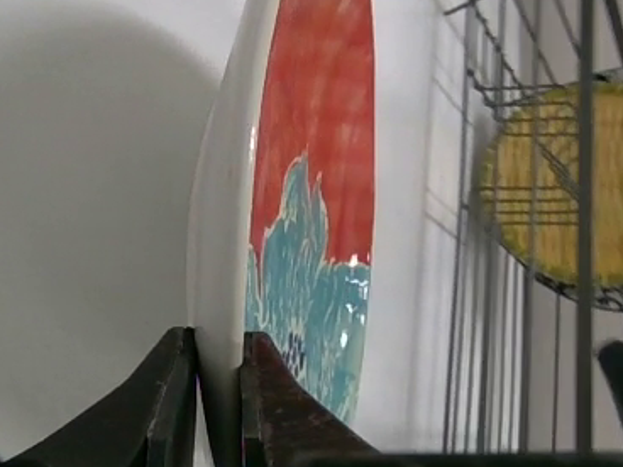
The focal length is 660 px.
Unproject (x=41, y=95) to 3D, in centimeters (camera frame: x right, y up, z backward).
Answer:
(-8.7, 4.4, -20.7)

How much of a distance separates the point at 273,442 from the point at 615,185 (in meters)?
0.55

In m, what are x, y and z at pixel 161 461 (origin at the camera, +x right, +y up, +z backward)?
(-0.019, -0.029, -0.081)

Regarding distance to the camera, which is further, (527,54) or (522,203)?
(527,54)

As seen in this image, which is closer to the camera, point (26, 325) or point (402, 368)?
point (26, 325)

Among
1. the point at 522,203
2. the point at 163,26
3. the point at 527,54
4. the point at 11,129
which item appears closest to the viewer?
the point at 11,129

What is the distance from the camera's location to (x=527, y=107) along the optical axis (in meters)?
0.61

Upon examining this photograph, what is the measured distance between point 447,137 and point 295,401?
18.40 inches

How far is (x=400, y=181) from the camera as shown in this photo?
0.46 meters

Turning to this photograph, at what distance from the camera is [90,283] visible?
0.22 meters

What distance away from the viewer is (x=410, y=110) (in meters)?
0.48

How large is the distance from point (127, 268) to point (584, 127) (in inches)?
12.46

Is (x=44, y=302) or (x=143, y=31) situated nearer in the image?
(x=44, y=302)

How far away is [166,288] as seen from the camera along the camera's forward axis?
0.829 feet

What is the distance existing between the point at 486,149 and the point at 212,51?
15.20 inches

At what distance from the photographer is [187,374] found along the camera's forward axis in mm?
115

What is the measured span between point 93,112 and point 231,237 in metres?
0.11

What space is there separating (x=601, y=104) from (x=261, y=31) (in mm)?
512

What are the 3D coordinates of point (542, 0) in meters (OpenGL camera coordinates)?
(0.273, 0.277, -0.833)

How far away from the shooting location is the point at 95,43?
0.748 ft

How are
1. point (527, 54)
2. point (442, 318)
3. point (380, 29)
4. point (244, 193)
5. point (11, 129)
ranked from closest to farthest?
point (244, 193)
point (11, 129)
point (380, 29)
point (442, 318)
point (527, 54)

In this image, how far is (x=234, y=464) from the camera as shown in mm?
122

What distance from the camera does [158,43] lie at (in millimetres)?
256
